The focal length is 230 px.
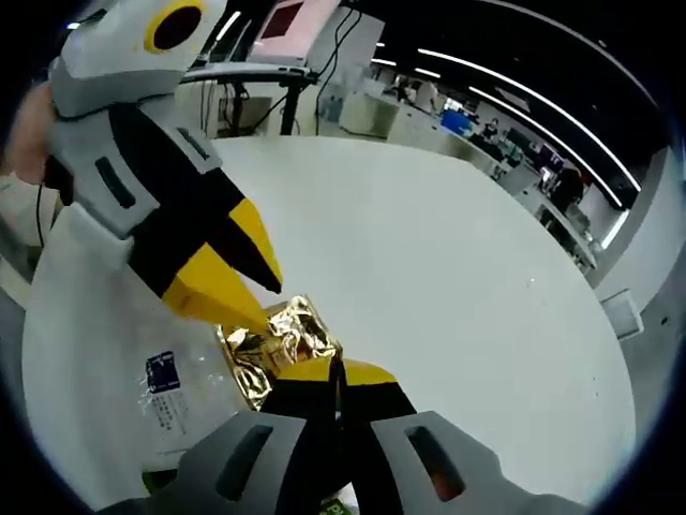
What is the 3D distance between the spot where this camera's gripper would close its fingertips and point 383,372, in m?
0.04

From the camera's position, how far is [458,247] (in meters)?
0.25

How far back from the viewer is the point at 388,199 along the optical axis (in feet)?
0.95

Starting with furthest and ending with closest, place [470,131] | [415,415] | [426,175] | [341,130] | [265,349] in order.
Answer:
[341,130]
[470,131]
[426,175]
[265,349]
[415,415]

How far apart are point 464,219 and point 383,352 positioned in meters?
0.28

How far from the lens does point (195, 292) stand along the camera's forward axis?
0.07 m

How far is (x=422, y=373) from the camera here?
13.1 cm

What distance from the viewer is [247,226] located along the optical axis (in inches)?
3.89

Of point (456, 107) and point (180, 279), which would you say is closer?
point (180, 279)

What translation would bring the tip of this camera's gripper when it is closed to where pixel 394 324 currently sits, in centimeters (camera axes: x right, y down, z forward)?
(2.9, -0.8, 2.7)

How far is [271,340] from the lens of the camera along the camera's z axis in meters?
0.12

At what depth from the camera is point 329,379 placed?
8.3 centimetres

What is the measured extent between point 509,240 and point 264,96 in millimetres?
1863

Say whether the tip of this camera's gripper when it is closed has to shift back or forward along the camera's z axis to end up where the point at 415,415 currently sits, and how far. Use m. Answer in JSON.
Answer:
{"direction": "back", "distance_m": 0.072}

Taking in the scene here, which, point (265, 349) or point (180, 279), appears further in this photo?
point (265, 349)

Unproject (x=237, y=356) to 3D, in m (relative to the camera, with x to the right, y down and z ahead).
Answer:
(-0.057, 0.055, 0.111)

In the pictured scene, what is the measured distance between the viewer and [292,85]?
0.47m

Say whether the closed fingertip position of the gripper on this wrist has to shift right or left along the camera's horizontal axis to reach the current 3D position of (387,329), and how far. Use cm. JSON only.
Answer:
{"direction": "right", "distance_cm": 2.2}

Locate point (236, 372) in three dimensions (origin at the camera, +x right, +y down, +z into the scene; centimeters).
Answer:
(-5.6, 6.2, 10.4)

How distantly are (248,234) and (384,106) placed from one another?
3.76m

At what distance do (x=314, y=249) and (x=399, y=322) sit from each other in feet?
0.29

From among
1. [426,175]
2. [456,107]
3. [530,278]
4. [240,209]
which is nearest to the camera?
[240,209]

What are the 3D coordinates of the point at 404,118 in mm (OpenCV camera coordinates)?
(776, -1667, 2253)

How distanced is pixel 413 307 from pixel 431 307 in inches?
0.72

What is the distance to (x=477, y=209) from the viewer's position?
379 mm

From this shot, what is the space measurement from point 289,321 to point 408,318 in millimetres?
87

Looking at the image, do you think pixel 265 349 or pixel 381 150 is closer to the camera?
pixel 265 349
